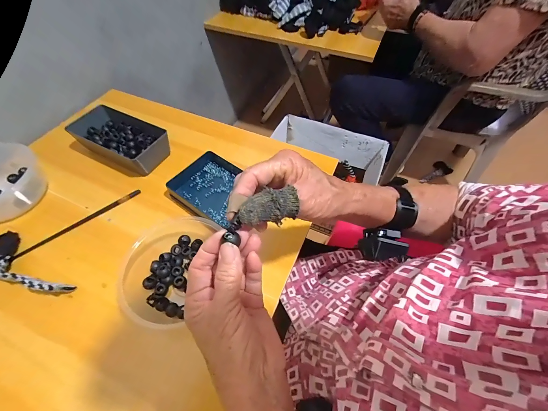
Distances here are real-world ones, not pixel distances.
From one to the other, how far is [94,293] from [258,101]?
1.161 meters

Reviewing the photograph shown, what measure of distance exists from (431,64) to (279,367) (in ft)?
3.071

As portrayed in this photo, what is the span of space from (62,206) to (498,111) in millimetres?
1124

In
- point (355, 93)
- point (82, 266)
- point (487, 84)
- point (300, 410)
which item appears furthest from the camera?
point (355, 93)

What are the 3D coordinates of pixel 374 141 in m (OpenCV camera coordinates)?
(0.351, -0.223, 0.866)

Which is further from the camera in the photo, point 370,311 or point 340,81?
point 340,81

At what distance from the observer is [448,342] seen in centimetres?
19.4

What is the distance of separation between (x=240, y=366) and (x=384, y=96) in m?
0.876

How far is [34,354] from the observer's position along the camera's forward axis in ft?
1.020

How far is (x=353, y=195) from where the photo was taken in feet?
0.863

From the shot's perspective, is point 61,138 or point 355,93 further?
point 355,93

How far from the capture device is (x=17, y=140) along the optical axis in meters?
0.622

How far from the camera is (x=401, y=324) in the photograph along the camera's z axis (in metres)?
0.210

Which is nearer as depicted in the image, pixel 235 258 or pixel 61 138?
pixel 235 258

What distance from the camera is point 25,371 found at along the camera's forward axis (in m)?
0.300

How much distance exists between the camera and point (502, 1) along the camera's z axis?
0.530m

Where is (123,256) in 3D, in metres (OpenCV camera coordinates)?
(-0.230, 0.078, 0.380)

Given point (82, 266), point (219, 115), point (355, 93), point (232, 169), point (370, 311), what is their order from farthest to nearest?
1. point (219, 115)
2. point (355, 93)
3. point (232, 169)
4. point (82, 266)
5. point (370, 311)

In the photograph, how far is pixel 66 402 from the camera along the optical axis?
0.281 m

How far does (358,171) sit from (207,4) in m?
0.793

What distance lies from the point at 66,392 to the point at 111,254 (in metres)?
0.170

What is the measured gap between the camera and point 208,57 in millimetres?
936

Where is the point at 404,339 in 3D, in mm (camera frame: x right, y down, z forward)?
(107, 110, 204)
